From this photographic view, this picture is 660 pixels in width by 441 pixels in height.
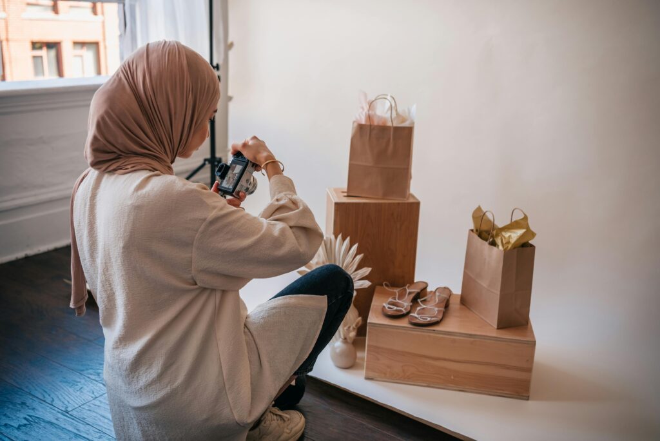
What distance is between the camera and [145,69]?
1184 mm

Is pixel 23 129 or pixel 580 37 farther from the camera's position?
pixel 23 129

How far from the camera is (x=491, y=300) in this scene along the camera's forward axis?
185 centimetres

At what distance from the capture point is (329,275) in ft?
4.91

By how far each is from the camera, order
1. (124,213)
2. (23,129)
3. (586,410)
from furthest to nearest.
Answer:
(23,129) > (586,410) > (124,213)

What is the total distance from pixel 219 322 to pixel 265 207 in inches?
10.7

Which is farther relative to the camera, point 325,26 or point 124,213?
point 325,26

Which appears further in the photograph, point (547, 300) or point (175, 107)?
point (547, 300)

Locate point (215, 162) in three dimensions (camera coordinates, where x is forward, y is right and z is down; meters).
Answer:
(3.66, -0.72, -0.37)

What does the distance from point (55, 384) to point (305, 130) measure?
177 cm

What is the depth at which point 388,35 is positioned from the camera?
2.70 m

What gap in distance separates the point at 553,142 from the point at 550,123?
77 millimetres

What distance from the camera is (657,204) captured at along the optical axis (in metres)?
2.25

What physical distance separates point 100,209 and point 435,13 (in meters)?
1.87

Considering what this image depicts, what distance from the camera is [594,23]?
222cm

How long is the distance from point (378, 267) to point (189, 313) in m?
1.06

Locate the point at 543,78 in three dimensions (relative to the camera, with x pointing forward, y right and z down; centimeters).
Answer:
(235, 86, -57)

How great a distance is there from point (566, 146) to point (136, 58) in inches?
70.4

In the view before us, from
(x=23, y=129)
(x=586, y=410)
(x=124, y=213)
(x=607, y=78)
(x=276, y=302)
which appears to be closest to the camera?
(x=124, y=213)

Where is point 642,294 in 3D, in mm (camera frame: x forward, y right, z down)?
(2303, 1236, 292)

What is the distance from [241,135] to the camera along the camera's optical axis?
3.53m

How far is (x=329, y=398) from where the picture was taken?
184 centimetres

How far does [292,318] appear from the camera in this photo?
1.41m
